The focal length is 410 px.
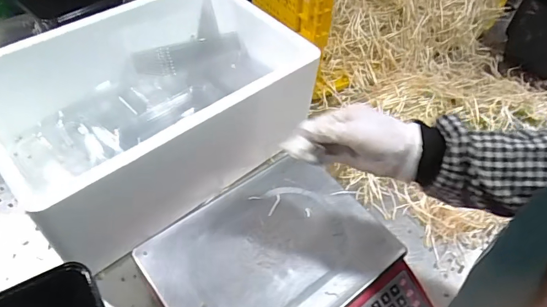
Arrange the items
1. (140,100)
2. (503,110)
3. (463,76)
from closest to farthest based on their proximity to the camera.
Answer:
(140,100) < (503,110) < (463,76)

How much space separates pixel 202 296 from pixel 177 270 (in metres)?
0.048

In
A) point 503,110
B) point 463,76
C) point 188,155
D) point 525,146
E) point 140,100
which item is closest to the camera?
point 525,146

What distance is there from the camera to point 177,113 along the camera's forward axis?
28.48 inches

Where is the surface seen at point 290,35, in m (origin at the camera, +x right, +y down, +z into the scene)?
(0.028, -0.205, 0.719)

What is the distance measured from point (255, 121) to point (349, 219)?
0.219 meters

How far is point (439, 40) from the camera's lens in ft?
3.318

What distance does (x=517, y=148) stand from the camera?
40.2 centimetres

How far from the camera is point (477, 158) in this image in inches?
16.04

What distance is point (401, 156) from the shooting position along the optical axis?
1.344 feet

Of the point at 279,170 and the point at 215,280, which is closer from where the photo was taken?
the point at 215,280

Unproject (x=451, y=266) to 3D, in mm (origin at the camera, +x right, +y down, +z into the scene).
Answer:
(287, 182, 674)

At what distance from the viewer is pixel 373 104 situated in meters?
0.873

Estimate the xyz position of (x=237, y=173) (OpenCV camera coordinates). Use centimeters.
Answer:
(-6.4, 3.5, 73.3)

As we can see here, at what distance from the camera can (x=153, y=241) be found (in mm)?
541

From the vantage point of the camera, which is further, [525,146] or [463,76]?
[463,76]

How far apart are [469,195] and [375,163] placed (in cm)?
9.6

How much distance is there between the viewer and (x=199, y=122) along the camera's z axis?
559 millimetres

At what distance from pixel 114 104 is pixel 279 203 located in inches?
16.57

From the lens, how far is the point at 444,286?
0.651 metres

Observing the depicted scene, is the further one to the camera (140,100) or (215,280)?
(140,100)

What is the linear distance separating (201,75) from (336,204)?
0.362 meters

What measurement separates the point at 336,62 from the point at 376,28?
129mm
